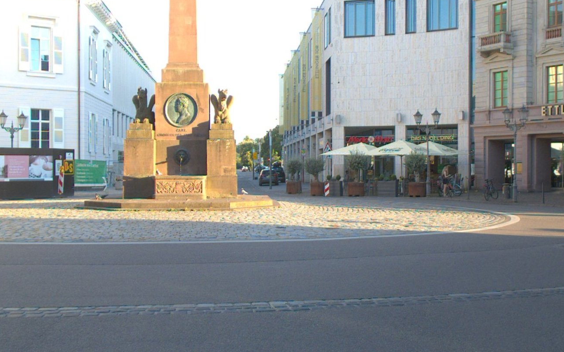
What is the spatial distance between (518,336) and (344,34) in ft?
148

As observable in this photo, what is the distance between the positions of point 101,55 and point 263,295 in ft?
163

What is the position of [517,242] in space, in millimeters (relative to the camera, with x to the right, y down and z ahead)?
(4722, 1269, 14018)

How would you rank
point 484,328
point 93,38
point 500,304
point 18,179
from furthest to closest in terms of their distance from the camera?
point 93,38 > point 18,179 > point 500,304 > point 484,328

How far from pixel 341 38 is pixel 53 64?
1988 cm

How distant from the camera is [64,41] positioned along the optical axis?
47958 millimetres

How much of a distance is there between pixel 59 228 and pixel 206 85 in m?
8.26

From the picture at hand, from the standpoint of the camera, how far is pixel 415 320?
708 cm

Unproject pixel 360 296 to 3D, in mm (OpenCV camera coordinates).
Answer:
(932, 1369, 8358)

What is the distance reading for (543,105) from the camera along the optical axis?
132ft

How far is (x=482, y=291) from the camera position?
8755mm

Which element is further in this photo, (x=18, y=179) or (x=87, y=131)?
(x=87, y=131)

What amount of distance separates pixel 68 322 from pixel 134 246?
234 inches

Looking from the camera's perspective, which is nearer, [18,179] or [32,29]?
[18,179]

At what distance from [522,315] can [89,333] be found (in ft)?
14.2

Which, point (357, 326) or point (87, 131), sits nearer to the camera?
point (357, 326)

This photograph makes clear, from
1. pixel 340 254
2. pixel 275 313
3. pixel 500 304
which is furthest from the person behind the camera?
pixel 340 254

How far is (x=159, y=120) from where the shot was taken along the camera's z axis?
75.7 ft

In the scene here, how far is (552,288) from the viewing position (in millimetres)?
9011

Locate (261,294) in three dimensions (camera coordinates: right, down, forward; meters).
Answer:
(-0.24, 1.34, 8.31)

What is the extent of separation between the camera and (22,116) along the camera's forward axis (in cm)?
4642

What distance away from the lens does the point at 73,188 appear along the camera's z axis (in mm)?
39664

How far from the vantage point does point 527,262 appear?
11167mm
